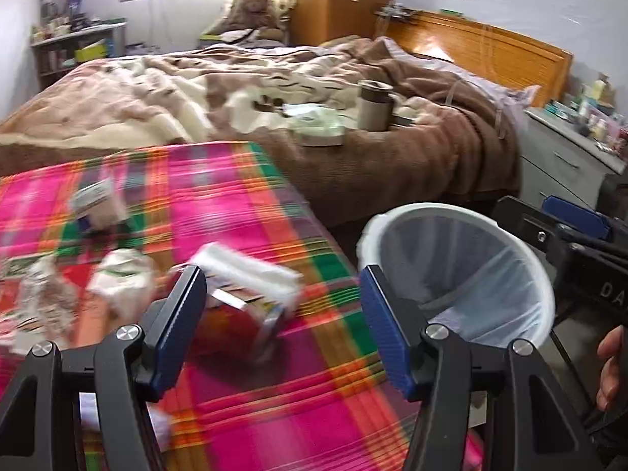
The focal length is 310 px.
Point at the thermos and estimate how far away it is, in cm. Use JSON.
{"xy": [374, 103], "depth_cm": 74.2}
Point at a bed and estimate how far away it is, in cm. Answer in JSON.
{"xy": [237, 109], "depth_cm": 76.4}
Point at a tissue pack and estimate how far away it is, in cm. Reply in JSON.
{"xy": [318, 132], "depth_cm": 65.8}
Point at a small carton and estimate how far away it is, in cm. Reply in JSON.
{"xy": [99, 202], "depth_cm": 28.1}
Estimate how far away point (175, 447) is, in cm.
14.0
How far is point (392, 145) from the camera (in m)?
0.703
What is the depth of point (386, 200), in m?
0.701
